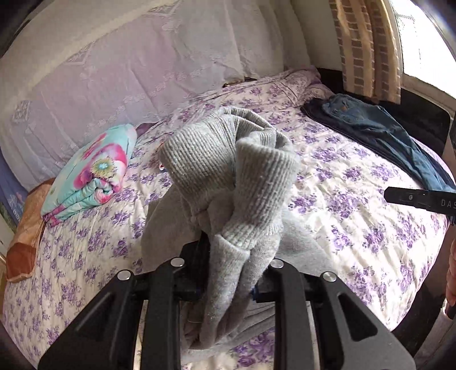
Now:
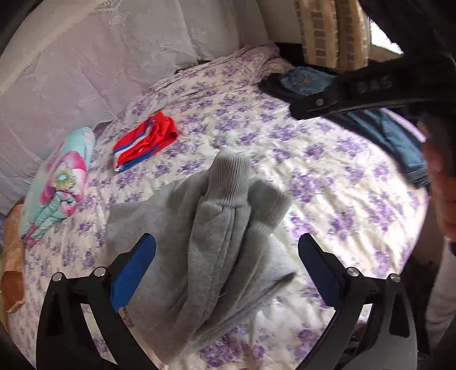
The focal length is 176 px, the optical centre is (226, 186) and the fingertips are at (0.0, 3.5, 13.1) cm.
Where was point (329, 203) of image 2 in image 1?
[364, 220]
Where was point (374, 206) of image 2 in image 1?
[402, 225]
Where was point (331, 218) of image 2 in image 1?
[365, 233]
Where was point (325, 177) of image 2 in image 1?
[361, 197]
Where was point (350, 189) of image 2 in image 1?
[382, 209]
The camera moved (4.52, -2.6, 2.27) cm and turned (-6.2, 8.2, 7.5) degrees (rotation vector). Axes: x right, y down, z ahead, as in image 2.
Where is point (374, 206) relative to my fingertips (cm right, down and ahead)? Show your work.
In image 1: (402, 225)
Lens distortion: too large to triangulate
Depth by eye: about 21.9 cm
Right of the camera: about 25.3 cm
Down from the camera: about 3.4 cm
From the fingertips = (right, down, depth) - fingertips = (25.3, 3.4, 21.9) - (0.0, 3.5, 13.1) = (25.3, -0.1, 8.8) cm
Between the fingers? no
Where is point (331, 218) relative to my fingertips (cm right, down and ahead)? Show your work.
In image 1: (365, 233)
Lens distortion: too large to triangulate
Depth by eye: about 23.6 cm
Right of the camera: about 16.3 cm
Down from the camera: about 5.0 cm
From the fingertips = (right, down, depth) - fingertips = (16.3, 5.0, 23.6) - (0.0, 3.5, 13.1) = (16.3, 1.5, 10.5) cm
Between the fingers? no
